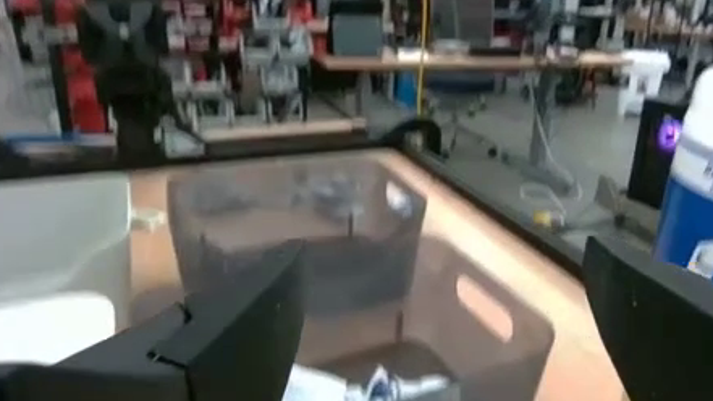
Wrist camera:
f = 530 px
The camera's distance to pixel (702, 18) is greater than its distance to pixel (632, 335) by 3318 millimeters.
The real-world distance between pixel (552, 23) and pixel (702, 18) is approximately 1636 millimeters.
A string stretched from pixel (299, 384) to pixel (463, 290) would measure 118 millimeters.
